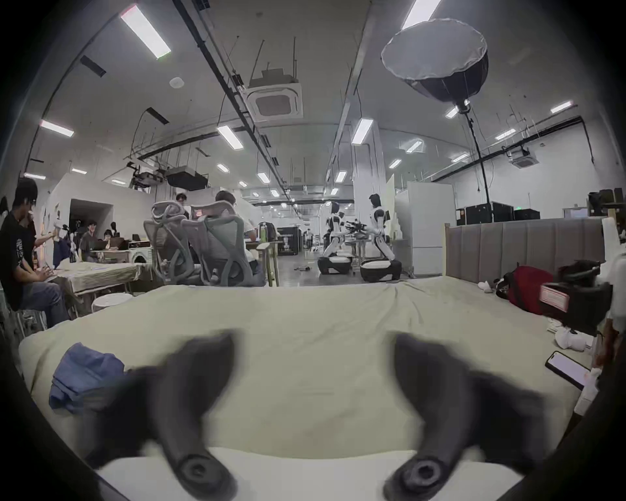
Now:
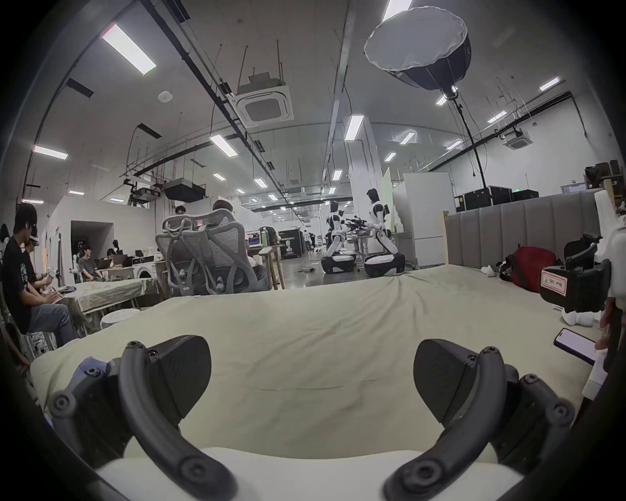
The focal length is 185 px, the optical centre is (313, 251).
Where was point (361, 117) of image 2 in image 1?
[370, 122]
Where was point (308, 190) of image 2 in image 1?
[311, 189]
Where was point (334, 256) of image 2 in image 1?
[330, 257]
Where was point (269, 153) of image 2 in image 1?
[274, 148]
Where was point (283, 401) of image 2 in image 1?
[275, 403]
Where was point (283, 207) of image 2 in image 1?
[283, 204]
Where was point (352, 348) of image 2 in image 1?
[346, 353]
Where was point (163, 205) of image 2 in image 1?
[164, 191]
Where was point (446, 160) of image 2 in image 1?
[450, 172]
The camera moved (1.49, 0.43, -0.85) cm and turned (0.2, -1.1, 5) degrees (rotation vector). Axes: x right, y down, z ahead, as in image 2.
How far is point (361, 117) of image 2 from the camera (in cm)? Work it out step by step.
Match in image 1: (370, 122)
Lens distortion: too large to triangulate
Depth ~ 336.0 cm
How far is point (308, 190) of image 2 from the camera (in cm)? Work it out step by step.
Match in image 1: (311, 189)
Lens distortion: small
With the camera's turn undone = (311, 189) rotated by (-0.2, 1.1, -5) degrees = (309, 190)
Shift in x = 309 - 308 = 1 px, too small to triangulate
Depth ~ 815.6 cm
